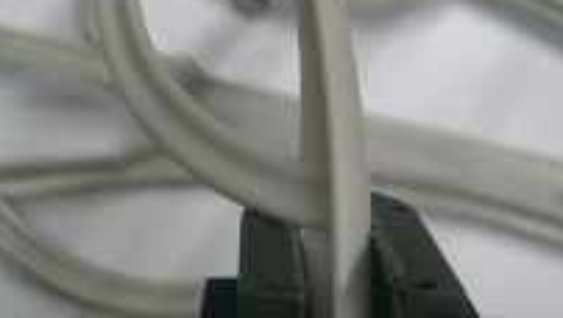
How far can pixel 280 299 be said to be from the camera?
0.076 m

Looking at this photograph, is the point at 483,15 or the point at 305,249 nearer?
the point at 305,249

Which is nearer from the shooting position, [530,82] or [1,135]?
[1,135]

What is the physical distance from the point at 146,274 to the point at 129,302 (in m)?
0.011

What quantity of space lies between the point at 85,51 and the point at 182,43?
0.032 meters

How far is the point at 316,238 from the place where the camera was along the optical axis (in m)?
0.092

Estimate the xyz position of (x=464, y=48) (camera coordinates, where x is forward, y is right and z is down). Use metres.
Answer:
(0.229, 0.067, -0.040)

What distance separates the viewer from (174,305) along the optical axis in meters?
0.159

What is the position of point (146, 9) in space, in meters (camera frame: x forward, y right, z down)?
(0.212, -0.047, -0.051)

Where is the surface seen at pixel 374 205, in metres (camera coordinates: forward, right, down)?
(0.098, 0.015, 0.008)

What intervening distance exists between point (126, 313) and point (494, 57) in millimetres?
161

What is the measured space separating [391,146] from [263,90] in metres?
0.046

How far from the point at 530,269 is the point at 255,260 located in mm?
132

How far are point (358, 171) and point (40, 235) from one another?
107 millimetres

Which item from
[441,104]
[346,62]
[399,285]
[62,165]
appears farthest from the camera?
[441,104]

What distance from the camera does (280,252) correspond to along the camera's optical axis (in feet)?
0.284

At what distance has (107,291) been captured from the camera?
157 millimetres

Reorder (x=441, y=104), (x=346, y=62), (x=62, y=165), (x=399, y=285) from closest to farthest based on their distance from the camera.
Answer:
1. (x=399, y=285)
2. (x=346, y=62)
3. (x=62, y=165)
4. (x=441, y=104)

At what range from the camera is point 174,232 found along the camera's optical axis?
173 mm

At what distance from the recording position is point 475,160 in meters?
0.204

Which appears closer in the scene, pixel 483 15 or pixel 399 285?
pixel 399 285

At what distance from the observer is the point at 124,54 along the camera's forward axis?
0.099 meters

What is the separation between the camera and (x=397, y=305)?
74 millimetres
